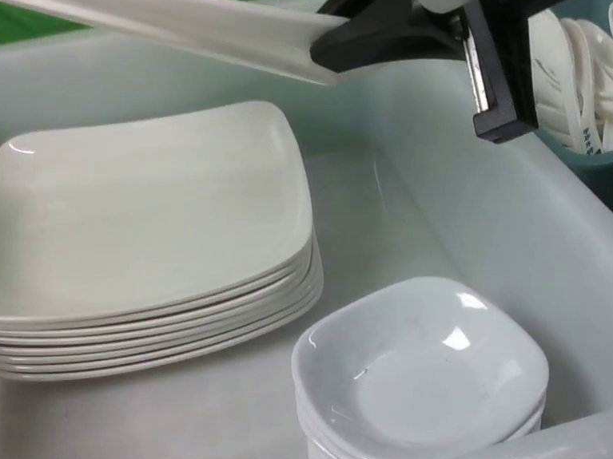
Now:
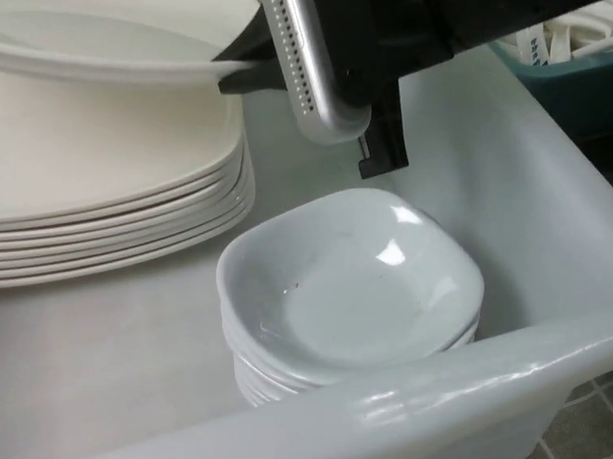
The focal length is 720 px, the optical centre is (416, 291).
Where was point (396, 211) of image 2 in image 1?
[461, 297]
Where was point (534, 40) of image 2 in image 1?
[586, 129]
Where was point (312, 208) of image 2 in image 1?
[380, 296]
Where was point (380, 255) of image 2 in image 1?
[446, 340]
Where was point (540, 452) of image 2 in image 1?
out of view
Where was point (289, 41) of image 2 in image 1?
moved
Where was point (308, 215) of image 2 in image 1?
[376, 303]
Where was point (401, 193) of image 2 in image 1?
[465, 280]
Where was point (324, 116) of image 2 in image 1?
moved
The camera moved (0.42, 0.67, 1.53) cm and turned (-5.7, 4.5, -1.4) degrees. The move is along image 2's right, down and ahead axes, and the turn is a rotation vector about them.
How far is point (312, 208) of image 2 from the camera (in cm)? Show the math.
In image 1: (380, 296)
Lens distortion: small
With the camera's turn undone = (380, 296) rotated by (5.7, -4.5, 1.4) degrees = (323, 222)
Parallax in y = 222 − 208 = 14 px
Pixels from centre = 222 − 291 = -69 px
Depth = (focal length × move down − pixels from centre × move ahead) ÷ parallax = (720 × 0.67 − (-69) × 1.53) ÷ 14 = (482.4 − (-105.57)) ÷ 14 = 587.97 ÷ 14 = 42.0 cm
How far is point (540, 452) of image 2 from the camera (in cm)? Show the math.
In image 1: out of view, so can't triangulate
Depth ≈ 40.3 cm
